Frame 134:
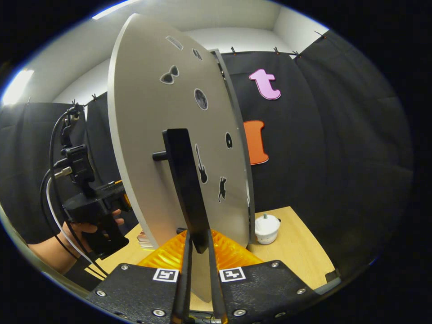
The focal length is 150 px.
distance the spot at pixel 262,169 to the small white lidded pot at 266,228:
469mm
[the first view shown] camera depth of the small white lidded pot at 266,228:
543mm
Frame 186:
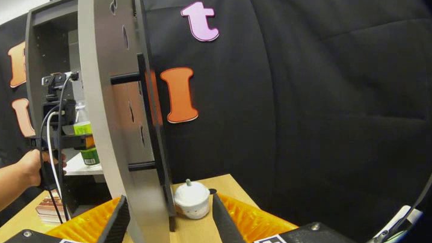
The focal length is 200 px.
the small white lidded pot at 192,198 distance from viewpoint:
619mm
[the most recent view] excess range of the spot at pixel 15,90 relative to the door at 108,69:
522mm
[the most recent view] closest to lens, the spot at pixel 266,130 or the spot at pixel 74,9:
the spot at pixel 74,9
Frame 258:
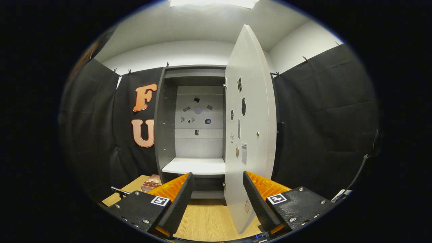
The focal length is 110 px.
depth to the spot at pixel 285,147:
1014mm
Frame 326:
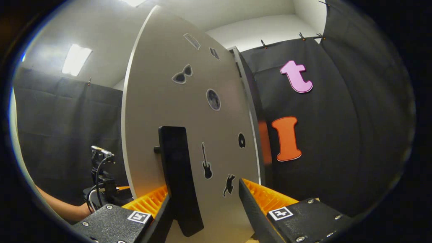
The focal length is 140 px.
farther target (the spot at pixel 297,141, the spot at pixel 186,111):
the spot at pixel 297,141
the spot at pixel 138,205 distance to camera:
76mm
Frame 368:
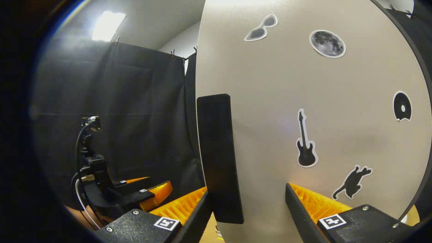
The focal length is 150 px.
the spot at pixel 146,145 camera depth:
917mm
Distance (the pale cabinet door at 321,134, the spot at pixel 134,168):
1121mm
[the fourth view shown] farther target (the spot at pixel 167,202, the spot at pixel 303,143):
the spot at pixel 303,143
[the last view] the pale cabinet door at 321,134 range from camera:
119mm
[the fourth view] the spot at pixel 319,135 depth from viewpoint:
671mm
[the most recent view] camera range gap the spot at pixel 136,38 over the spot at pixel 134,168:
825mm
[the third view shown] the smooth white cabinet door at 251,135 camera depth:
221mm
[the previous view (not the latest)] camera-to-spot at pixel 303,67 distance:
736mm
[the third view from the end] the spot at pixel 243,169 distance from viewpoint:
257mm
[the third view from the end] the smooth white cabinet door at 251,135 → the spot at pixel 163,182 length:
566mm
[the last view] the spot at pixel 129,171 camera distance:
963mm
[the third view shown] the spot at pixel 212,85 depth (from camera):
732mm
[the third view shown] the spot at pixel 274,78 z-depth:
1186mm
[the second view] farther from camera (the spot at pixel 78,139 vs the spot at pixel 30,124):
the spot at pixel 30,124
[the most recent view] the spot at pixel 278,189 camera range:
141mm
